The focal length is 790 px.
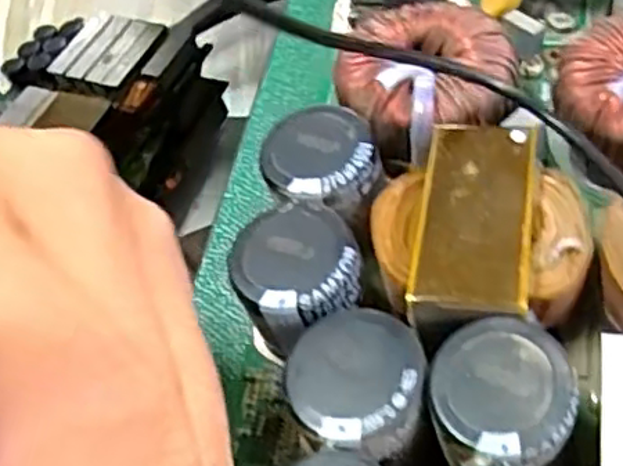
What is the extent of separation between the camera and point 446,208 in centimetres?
18.0

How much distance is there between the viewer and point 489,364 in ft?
0.515

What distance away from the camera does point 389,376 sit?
16.1 cm

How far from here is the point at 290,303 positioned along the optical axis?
6.93 inches

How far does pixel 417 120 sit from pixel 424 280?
5.5cm

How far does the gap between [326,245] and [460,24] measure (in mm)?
82

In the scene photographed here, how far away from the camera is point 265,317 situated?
7.14 inches

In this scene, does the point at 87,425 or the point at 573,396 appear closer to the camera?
the point at 87,425

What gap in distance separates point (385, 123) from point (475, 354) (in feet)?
0.247

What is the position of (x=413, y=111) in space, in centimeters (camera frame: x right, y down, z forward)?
(2.8, -3.3, 21.0)

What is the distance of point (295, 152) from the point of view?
20.0 cm

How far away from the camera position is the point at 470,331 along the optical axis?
0.162 meters

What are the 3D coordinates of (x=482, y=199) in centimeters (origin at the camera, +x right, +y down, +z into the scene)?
(4.0, -0.8, 17.9)

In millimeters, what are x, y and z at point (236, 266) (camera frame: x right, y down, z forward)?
(-17, 7, 185)

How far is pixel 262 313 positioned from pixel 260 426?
33 millimetres

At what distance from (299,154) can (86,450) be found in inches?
4.76

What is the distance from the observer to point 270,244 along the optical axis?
185mm

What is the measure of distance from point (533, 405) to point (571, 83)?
94 millimetres

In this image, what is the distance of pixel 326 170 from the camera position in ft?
0.637
